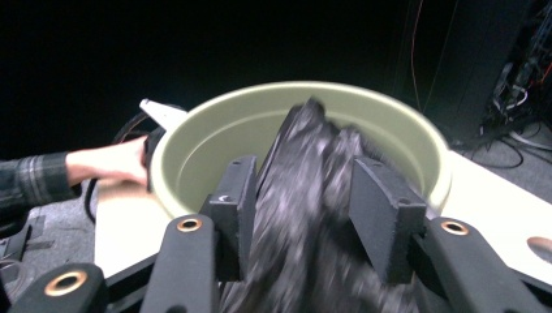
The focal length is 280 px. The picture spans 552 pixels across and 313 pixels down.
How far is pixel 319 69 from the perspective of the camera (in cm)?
143.8

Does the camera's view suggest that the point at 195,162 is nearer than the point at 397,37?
Yes

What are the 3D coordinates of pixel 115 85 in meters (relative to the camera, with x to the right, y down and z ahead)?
(-0.637, -0.282, 1.117)

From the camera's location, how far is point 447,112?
1.538m

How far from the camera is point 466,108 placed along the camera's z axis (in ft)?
4.811

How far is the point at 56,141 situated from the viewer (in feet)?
3.786

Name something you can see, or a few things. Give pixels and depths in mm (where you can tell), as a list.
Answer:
- black bag (306, 196)
- bucket (402, 123): 252 mm

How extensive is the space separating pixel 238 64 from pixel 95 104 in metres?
0.610

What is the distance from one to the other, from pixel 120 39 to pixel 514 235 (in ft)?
4.058

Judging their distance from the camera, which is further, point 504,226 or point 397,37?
point 397,37

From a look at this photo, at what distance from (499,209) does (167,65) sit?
45.60 inches

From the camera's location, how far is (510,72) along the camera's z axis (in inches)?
59.52

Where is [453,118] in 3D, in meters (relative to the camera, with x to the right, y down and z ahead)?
(0.969, -0.209, 1.532)

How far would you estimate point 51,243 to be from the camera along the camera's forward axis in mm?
1224

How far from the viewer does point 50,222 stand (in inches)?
52.14

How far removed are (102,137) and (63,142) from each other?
0.146 meters

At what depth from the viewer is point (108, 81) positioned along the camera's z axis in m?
1.102

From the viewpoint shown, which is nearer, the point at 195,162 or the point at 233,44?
the point at 195,162
